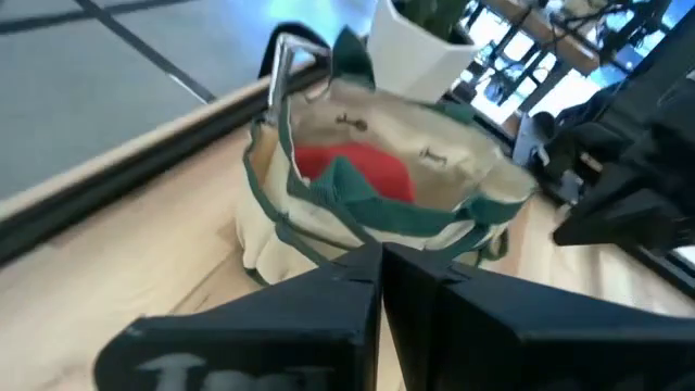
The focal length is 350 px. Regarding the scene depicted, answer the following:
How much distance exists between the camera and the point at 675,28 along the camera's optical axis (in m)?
0.425

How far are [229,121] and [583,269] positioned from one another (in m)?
0.505

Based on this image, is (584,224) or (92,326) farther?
(584,224)

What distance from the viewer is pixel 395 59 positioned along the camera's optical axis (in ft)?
1.407

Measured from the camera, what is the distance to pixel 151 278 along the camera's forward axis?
256 mm

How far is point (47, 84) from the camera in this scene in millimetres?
1295

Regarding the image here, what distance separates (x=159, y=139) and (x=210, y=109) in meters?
0.070

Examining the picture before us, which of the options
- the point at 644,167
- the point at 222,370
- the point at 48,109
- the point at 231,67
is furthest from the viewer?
the point at 231,67

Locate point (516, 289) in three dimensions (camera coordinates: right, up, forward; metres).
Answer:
(0.029, -0.016, 0.060)

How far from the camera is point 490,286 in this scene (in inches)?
2.46

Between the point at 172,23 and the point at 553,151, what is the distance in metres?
1.982

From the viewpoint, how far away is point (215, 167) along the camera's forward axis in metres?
0.340

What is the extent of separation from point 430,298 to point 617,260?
0.626m

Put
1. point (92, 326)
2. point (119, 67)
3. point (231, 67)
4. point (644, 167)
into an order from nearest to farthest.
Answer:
1. point (92, 326)
2. point (644, 167)
3. point (119, 67)
4. point (231, 67)

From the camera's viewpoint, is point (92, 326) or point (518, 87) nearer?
point (92, 326)

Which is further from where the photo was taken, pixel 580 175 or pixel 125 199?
pixel 580 175

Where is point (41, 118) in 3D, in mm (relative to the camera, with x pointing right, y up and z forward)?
(-1067, 277, 1205)

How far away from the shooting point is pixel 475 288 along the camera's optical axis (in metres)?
0.061

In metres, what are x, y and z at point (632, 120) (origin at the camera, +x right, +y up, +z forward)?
(0.378, 0.105, 0.465)

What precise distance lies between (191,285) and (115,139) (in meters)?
1.277

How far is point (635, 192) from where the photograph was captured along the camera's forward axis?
274mm

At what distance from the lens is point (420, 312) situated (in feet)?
0.242

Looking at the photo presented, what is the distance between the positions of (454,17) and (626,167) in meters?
0.249
